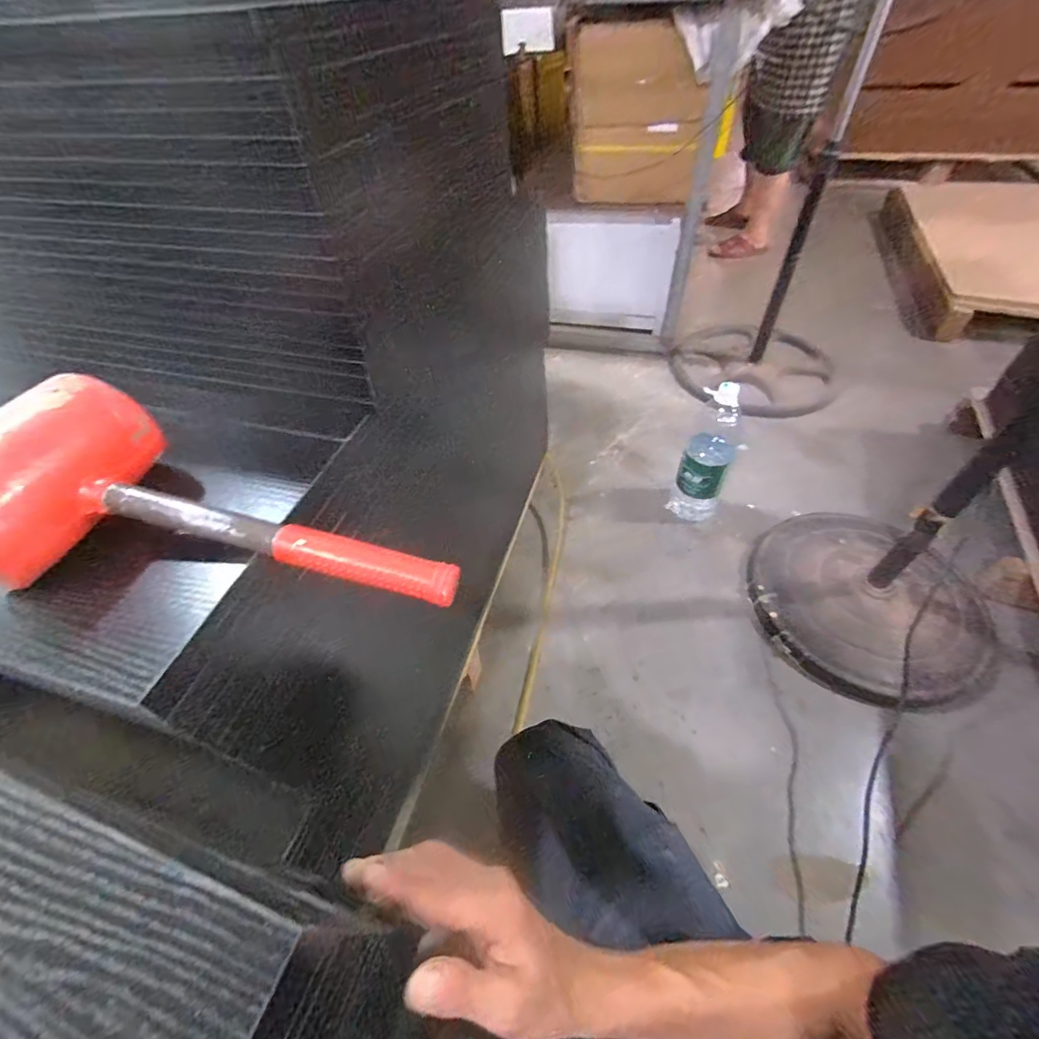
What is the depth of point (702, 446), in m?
0.999
